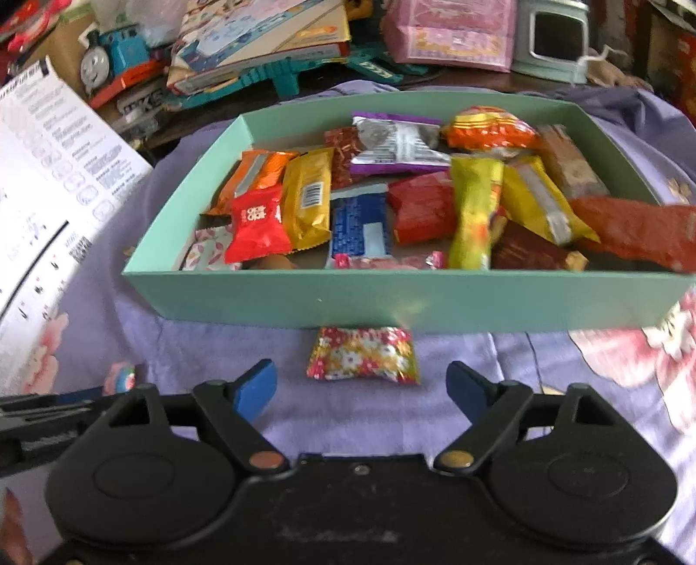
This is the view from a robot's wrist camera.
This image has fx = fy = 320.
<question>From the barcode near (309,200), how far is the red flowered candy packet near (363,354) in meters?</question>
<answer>0.134 m.</answer>
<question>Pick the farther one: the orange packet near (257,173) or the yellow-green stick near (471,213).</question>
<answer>The orange packet.</answer>
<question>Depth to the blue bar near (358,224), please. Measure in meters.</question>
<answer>0.226 m.</answer>
